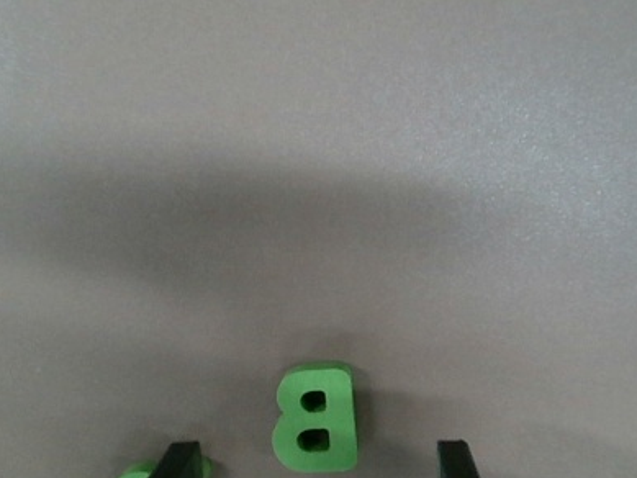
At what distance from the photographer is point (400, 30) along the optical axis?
180mm

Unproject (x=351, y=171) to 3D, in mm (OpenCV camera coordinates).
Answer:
(10, -20, 185)

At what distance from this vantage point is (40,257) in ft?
0.650

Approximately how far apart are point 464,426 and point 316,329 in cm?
5.3

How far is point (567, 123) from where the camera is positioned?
0.177 meters

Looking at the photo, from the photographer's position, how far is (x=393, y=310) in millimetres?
187

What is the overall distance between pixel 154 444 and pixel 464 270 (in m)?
0.109

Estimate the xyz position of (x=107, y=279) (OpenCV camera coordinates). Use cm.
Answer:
(-6.4, 1.2, 19.6)

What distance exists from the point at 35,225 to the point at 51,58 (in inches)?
1.98

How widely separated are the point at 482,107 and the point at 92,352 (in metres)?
0.138

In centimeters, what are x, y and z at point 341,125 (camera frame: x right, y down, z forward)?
(0.7, -3.3, 18.4)

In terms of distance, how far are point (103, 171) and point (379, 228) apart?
84 millimetres

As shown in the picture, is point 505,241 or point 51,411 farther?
point 51,411

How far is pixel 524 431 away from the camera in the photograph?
0.606 feet

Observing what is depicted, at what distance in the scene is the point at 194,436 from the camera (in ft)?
0.646

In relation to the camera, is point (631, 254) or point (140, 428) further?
point (140, 428)

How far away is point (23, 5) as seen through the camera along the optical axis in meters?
0.192

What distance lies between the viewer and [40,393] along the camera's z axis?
20.2 centimetres

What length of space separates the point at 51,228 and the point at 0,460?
0.076 meters

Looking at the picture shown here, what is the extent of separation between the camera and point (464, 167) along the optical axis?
181 millimetres
